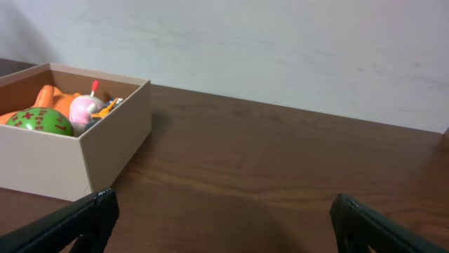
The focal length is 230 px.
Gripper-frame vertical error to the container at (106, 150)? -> Down 7.6 centimeters
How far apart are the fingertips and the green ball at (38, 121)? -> 27.4 centimeters
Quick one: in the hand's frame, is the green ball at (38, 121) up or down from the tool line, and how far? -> Down 3.4 centimeters
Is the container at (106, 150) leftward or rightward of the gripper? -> Left
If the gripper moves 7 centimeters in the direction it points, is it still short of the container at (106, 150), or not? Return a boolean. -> True
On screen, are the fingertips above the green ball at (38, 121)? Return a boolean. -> False
